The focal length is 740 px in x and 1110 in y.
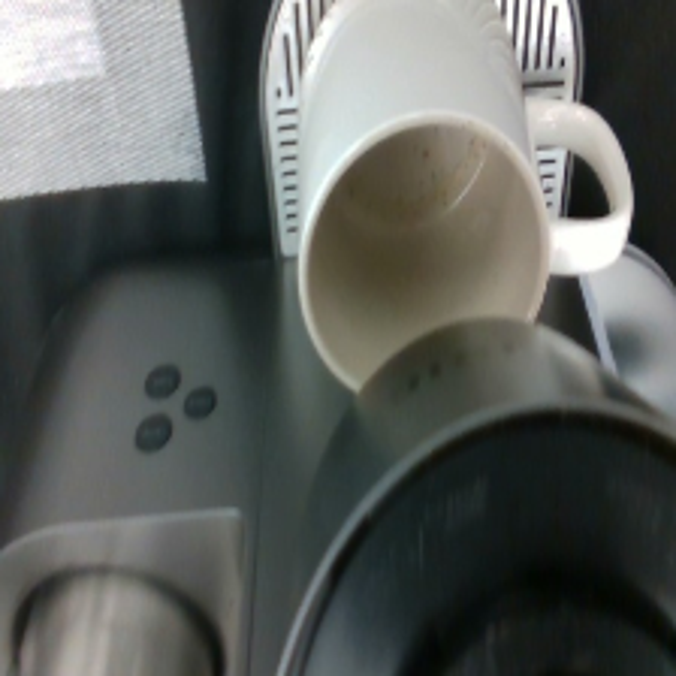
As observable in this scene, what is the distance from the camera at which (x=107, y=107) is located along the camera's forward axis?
374mm

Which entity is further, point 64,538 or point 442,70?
point 64,538

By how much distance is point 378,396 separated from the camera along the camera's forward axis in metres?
0.177

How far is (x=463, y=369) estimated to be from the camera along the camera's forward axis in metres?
0.164

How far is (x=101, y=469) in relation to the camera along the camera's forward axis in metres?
0.319

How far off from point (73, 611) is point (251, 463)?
0.085m

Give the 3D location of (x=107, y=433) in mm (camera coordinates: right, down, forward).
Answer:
(-107, 28, 331)

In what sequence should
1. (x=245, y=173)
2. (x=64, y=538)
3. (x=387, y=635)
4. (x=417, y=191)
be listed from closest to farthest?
(x=387, y=635), (x=64, y=538), (x=417, y=191), (x=245, y=173)

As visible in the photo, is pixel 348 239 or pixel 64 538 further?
pixel 348 239

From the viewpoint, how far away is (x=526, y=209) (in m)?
0.290

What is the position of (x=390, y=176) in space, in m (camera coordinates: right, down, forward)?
(0.020, -0.052, 0.358)

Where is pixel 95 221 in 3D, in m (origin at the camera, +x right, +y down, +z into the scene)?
(-0.137, -0.042, 0.402)

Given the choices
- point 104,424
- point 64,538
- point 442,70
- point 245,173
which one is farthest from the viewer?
point 245,173

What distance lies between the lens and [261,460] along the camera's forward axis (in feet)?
1.037

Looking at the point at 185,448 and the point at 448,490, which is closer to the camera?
the point at 448,490

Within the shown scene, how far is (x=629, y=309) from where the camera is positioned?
0.395 meters

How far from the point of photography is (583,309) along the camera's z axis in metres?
0.353

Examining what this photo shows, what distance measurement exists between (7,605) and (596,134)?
0.940 ft

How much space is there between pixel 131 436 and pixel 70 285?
0.119m

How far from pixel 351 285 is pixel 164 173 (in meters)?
0.119

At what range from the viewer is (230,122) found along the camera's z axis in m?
0.375

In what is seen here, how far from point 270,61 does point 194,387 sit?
0.105m

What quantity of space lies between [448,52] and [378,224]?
92 millimetres
